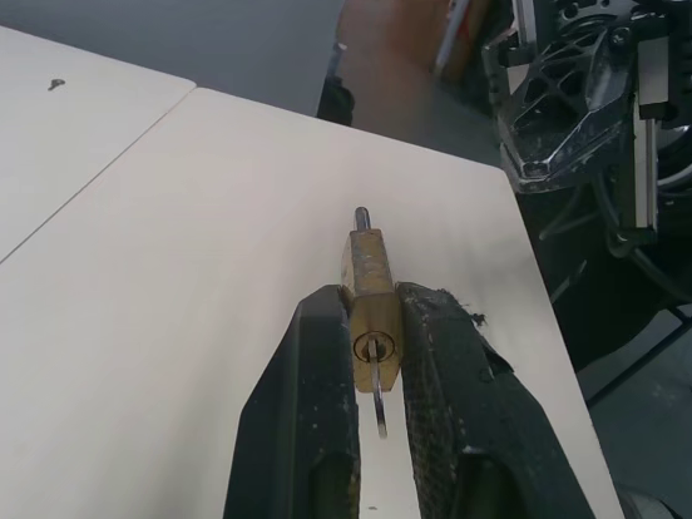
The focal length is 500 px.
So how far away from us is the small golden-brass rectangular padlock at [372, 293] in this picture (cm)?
9.5
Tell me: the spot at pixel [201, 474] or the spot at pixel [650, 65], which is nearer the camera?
spot at pixel [650, 65]
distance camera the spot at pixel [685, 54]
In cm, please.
14.3
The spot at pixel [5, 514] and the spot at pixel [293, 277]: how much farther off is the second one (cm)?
15.2
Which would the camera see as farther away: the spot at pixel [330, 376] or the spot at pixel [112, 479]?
spot at pixel [112, 479]
